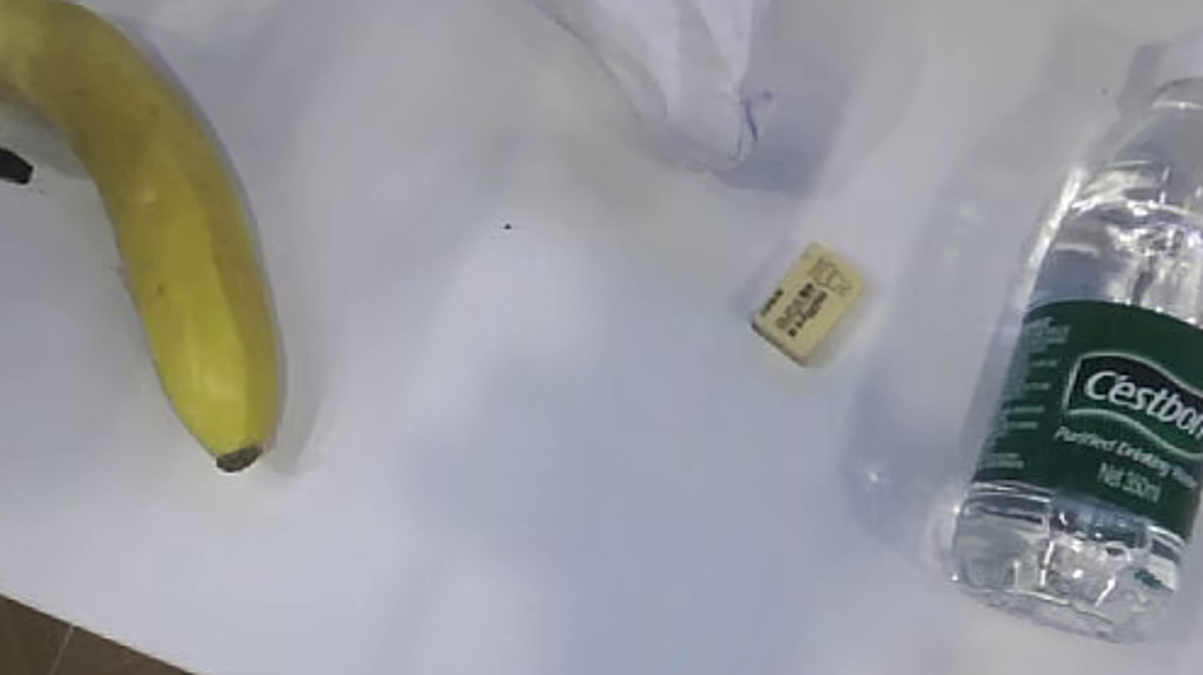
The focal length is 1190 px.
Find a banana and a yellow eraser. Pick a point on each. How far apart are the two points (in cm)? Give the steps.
Banana: at (20, 45), depth: about 37.8 cm
Yellow eraser: at (821, 288), depth: about 37.2 cm
Offset across the image: about 26.2 cm
Depth offset = 37.8 - 37.2 = 0.6 cm
Straight-line distance = sqrt(offset across the image^2 + depth offset^2) = sqrt(26.2^2 + 0.6^2) = 26.2 cm
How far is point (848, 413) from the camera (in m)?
0.377
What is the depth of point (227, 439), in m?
0.361
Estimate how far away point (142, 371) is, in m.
0.396
